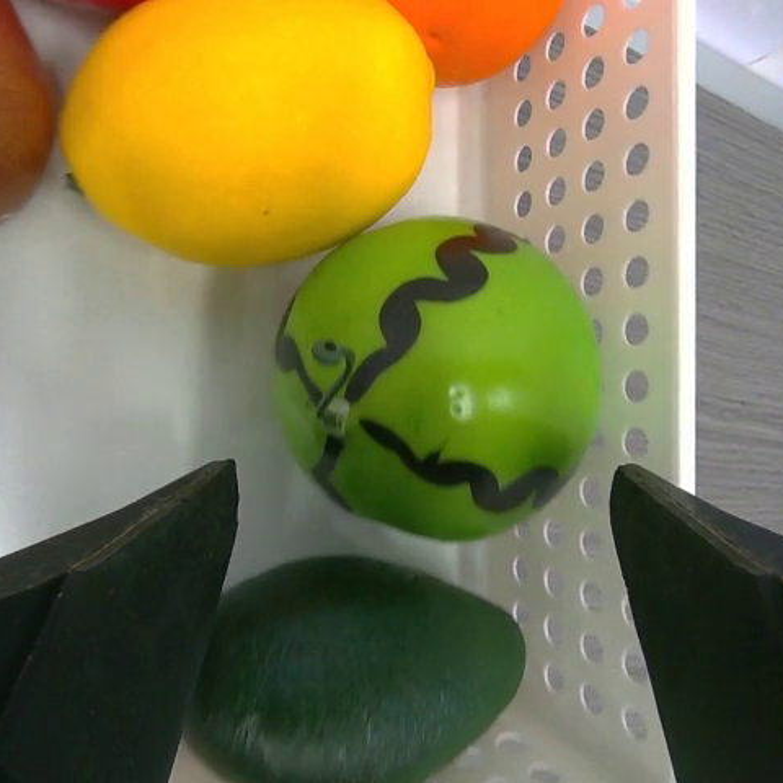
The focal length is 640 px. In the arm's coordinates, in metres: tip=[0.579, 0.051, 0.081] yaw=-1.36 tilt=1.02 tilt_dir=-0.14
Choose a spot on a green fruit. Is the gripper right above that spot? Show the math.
Green fruit: pixel (436, 384)
Spot straight below the gripper: (420, 475)
Offset right in the picture ≈ -0.006 m, ignoring height (the point only appears right of the landing spot because of the viewpoint)
Offset up in the picture ≈ 0.020 m
Picture right, in the arm's axes = (cos(yaw), sin(yaw)) = (cos(-1.36), sin(-1.36)) = (0.209, -0.978)
Picture up, in the arm's axes = (-sin(yaw), cos(yaw)) = (0.978, 0.209)
Move = offset right × picture right + offset up × picture up = -0.006 × (0.209, -0.978) + 0.020 × (0.978, 0.209) = (0.018, 0.010) m
Goal = tip + move = (0.579, 0.051) + (0.018, 0.010) = (0.597, 0.061) m
Distance to move = √(0.018² + 0.010²) = 0.021 m
Lined up (within 0.02 m)? 0.021 ≥ 0.02, so no
